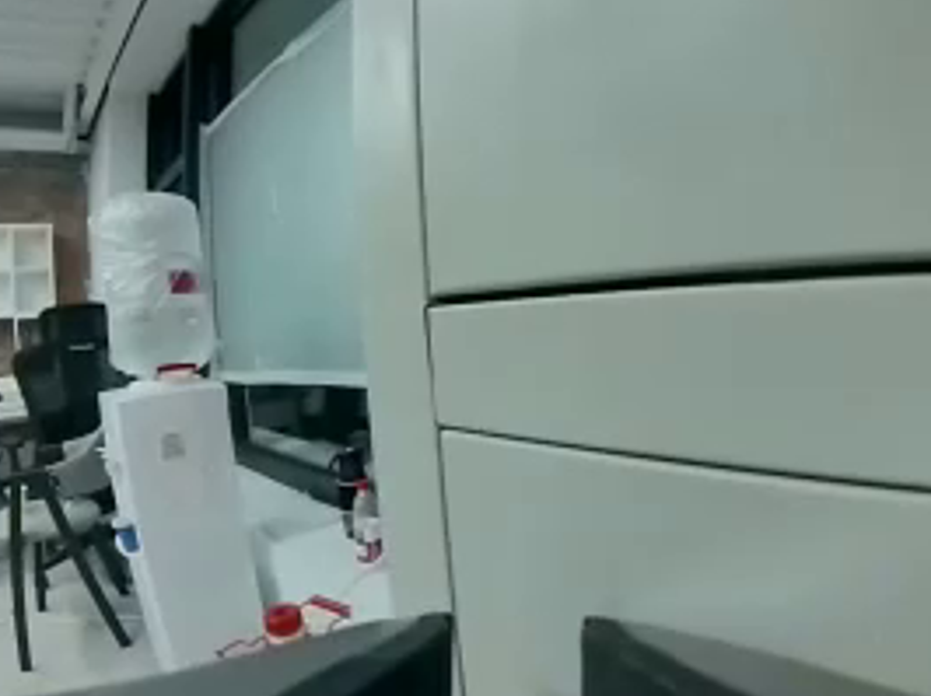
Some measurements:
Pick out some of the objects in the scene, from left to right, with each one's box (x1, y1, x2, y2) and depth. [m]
1. black chair: [4, 304, 133, 672], 1.683 m
2. white desk: [238, 469, 392, 623], 1.377 m

